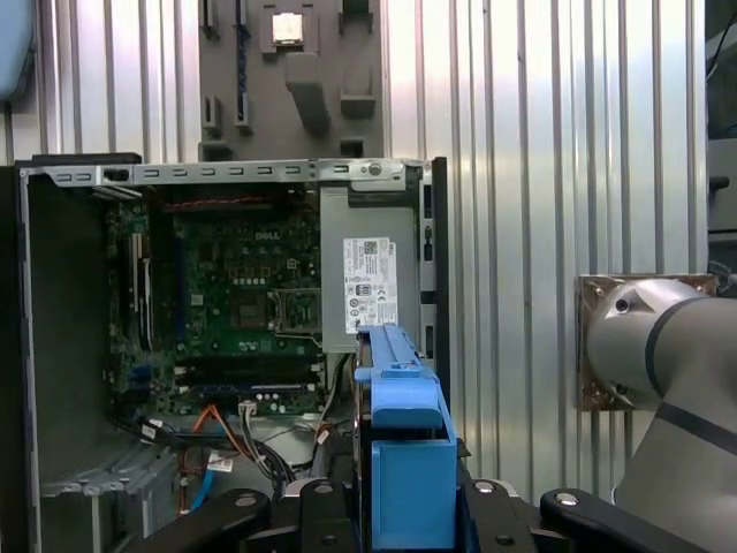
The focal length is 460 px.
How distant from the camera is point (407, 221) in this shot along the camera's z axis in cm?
37.3

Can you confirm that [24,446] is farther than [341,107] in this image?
No

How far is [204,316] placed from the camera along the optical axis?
512 millimetres

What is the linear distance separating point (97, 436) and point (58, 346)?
5.12 inches

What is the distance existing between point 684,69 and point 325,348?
535 millimetres

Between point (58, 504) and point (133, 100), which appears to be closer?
point (58, 504)

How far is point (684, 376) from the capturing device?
390 mm

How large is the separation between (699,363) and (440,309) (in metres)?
0.23

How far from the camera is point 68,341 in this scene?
0.42 meters

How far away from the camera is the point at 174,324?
494 mm

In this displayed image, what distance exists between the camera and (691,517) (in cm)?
32.7

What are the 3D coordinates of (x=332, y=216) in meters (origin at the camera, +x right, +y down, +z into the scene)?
(-0.027, -0.053, 0.372)

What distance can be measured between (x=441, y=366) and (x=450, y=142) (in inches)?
11.31

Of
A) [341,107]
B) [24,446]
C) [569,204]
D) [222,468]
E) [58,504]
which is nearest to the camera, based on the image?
[24,446]

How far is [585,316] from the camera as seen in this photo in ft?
1.74

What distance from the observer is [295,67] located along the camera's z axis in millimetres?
382

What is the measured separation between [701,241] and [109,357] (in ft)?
2.29

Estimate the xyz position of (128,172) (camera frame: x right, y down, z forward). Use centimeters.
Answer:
(-18.5, -8.5, 35.4)

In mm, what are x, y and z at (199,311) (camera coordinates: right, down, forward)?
(-186, 33, 512)

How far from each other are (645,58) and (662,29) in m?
0.04

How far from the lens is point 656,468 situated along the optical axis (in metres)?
0.36

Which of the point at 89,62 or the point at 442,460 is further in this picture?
the point at 89,62

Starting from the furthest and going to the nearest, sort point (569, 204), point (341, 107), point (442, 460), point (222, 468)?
point (569, 204) → point (341, 107) → point (222, 468) → point (442, 460)
